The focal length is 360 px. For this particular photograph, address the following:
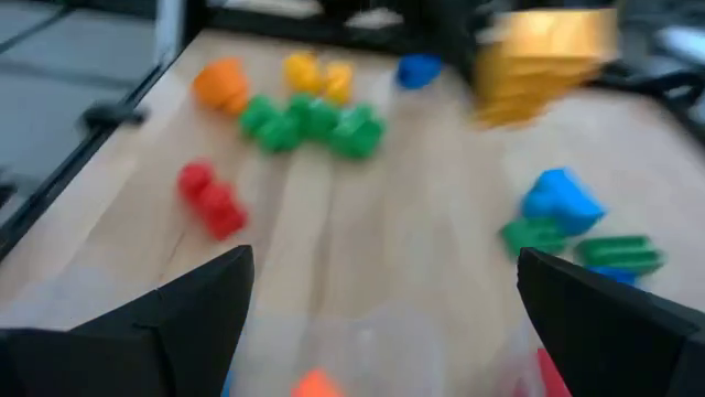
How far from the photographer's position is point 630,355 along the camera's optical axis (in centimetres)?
6.8

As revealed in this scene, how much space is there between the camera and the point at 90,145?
1.127 feet

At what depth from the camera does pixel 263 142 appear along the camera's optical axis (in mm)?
356

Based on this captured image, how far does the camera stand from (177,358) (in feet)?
0.22

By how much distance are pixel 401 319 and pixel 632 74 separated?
0.60 meters

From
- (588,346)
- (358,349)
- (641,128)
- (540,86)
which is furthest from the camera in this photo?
(641,128)

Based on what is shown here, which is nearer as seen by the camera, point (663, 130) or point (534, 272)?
point (534, 272)

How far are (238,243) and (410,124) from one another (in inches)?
10.02

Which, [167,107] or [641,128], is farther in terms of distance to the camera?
[641,128]

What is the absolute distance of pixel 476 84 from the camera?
162 millimetres

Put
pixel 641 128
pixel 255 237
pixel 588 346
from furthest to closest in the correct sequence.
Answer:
pixel 641 128, pixel 255 237, pixel 588 346

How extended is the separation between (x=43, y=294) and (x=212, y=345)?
244 millimetres

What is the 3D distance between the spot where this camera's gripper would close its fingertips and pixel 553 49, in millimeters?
99

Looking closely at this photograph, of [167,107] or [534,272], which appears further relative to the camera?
[167,107]

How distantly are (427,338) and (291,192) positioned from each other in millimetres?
174

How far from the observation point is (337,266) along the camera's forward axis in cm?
28.7

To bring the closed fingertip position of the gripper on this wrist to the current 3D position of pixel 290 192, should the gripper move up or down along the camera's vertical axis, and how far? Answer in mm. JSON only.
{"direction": "up", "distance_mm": 26}

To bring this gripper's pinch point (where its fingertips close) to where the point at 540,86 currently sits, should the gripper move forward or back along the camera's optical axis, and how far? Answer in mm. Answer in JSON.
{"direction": "forward", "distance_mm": 33}

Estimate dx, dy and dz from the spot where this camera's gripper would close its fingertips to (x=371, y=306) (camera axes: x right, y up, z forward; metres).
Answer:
(0.003, -0.060, 0.158)

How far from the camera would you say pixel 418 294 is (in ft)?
0.91

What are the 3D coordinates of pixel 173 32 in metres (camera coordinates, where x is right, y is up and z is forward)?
(-0.237, 0.220, 0.462)

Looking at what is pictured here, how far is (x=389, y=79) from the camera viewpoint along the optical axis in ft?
1.66

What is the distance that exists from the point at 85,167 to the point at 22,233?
78 millimetres

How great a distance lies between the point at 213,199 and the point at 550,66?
0.771ft

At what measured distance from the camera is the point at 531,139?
0.45 metres

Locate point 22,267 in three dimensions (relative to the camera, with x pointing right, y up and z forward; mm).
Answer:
(-238, -48, 253)

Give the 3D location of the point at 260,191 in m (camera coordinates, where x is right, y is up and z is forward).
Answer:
(-0.087, 0.009, 0.331)
